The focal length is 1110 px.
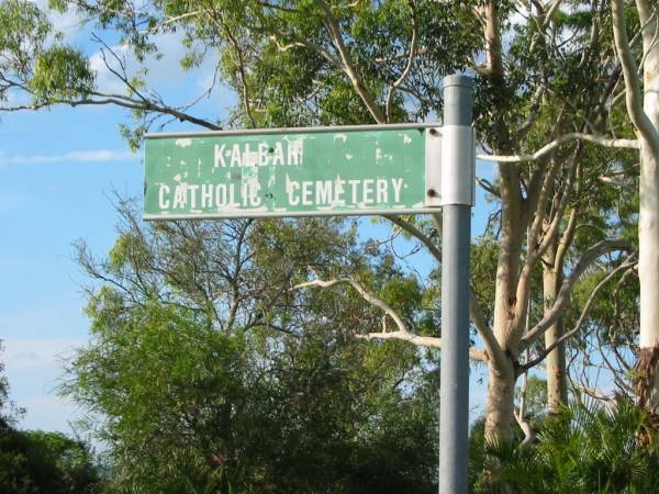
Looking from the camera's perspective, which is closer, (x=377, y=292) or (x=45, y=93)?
(x=45, y=93)

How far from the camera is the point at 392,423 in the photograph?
1620 cm

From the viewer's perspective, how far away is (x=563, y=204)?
17.4m

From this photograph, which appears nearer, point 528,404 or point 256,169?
point 256,169

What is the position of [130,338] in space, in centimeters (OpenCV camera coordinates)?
(-264, 121, 1475)

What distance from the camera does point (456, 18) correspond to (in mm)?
16078

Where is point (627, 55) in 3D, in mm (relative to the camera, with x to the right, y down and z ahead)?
(3248, -2088, 12133)

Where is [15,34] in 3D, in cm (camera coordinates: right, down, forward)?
(-498, -337, 1769)

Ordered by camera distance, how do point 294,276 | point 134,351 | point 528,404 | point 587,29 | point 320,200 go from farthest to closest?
point 528,404, point 294,276, point 587,29, point 134,351, point 320,200

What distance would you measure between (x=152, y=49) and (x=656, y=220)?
906cm

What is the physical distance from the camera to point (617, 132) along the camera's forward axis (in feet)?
63.4

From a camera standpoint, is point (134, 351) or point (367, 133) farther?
point (134, 351)

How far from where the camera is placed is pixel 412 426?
16.2 m

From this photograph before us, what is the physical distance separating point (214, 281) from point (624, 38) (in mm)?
9788

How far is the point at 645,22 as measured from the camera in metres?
13.3

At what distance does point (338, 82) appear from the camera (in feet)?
54.4

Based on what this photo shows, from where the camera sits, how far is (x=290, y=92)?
17109mm

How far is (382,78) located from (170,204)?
12508 mm

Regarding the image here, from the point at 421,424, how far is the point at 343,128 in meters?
12.8

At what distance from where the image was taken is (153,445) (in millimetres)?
14164

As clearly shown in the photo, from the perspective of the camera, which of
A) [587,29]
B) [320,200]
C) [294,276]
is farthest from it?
[294,276]

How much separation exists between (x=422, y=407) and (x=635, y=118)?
614 centimetres

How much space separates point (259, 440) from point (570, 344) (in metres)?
16.1
